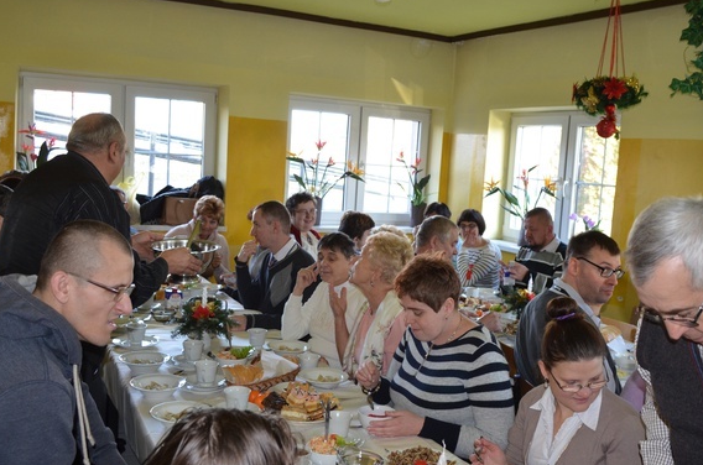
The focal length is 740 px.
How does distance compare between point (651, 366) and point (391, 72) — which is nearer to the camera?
point (651, 366)

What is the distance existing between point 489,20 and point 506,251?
220cm

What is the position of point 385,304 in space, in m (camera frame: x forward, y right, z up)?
(3.32, 0.15, -0.32)

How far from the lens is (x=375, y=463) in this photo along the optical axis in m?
1.70

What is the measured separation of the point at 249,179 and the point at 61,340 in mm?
5291

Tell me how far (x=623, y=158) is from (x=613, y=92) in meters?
1.23

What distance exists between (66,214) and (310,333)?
1.44 metres

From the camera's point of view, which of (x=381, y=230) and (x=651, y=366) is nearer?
(x=651, y=366)

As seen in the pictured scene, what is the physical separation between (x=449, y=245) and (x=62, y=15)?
3.93m

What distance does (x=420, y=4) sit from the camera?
629 cm

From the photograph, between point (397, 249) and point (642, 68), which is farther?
point (642, 68)

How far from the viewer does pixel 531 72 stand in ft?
22.6

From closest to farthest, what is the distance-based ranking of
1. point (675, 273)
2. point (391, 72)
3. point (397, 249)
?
point (675, 273) < point (397, 249) < point (391, 72)

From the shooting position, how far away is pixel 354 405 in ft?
9.37

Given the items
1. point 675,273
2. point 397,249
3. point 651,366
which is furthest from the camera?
point 397,249

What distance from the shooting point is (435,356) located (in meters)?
2.61

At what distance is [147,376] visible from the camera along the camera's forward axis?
3012mm

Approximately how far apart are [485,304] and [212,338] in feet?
6.59

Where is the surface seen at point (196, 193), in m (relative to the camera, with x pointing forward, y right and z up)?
(6.86, -1.42, 0.35)

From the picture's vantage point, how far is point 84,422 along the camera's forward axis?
201 cm

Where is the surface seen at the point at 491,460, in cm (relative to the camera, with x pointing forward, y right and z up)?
(212, 41, -66)

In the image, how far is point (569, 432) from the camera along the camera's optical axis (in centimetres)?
218

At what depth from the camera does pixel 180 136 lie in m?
7.09
